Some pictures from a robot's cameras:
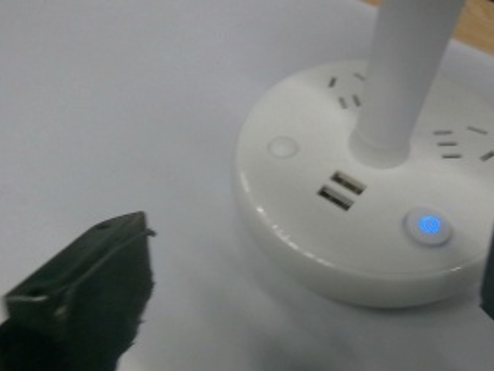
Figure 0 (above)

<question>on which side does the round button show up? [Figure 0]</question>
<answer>right</answer>
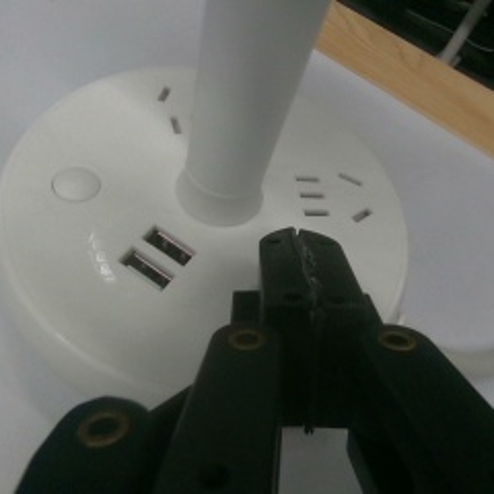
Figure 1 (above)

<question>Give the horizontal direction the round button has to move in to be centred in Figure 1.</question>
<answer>right</answer>
